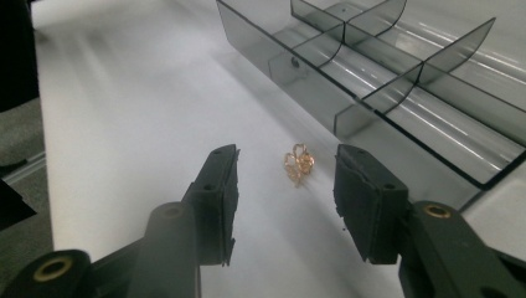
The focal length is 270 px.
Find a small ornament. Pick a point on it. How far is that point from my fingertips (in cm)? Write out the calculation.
Where the fingertips would meet: at (283, 164), depth ≈ 11.2 cm
Small ornament: at (299, 163), depth ≈ 14.0 cm
Ahead = object depth - fingertip depth = 14.0 - 11.2 = 2.8 cm
Right of the fingertips ≈ 1.0 cm
Down from the fingertips ≈ 0.1 cm
Distance = √(ahead² + right² + down²) = √(2.8² + 1.0² + 0.1²) = 3.0 cm
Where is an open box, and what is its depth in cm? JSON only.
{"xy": [397, 93], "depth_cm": 14.6}
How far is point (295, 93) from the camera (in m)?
0.154
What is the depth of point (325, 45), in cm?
18.0
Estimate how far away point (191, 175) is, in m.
0.151
